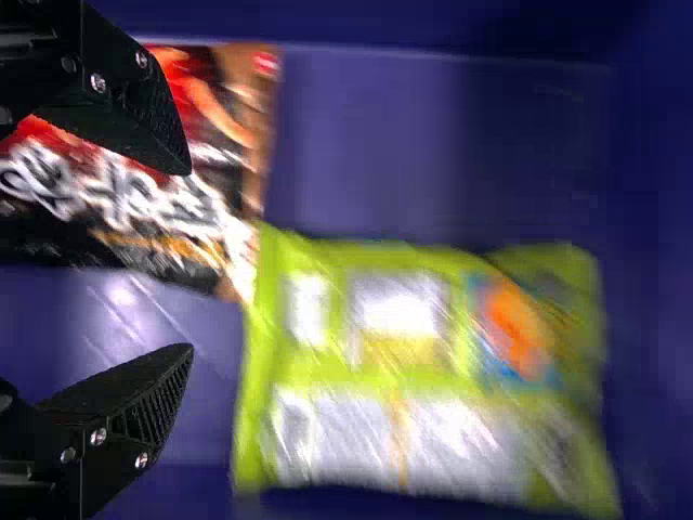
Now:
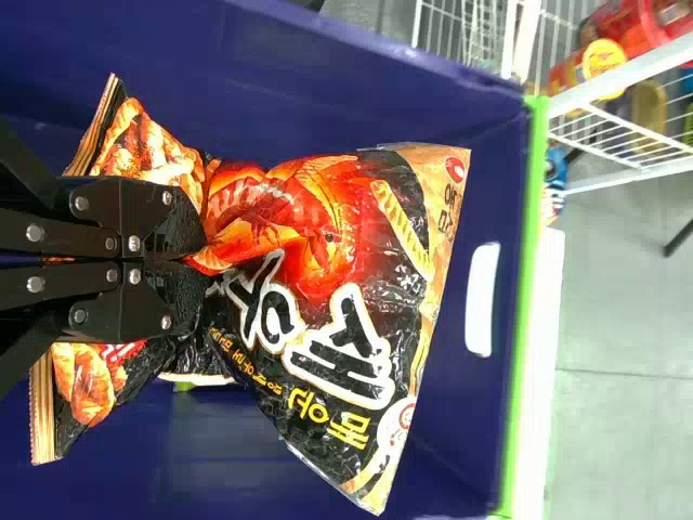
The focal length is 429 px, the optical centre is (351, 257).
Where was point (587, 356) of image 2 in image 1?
out of view
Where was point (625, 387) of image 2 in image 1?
out of view
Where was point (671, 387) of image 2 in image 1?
out of view
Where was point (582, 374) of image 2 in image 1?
out of view
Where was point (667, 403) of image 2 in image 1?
out of view
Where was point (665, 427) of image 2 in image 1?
out of view
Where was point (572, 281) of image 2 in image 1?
out of view
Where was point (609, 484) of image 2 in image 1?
out of view
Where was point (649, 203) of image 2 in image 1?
out of view
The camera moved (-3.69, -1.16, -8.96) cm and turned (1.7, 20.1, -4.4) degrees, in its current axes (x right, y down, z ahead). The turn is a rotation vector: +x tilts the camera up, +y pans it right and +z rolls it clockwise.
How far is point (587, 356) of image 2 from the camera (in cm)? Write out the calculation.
Match in image 1: out of view, so can't triangulate
Depth by eye ≈ 31.2 cm
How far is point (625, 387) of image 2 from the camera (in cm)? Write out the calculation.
Match in image 1: out of view, so can't triangulate
Depth by eye ≈ 32.5 cm
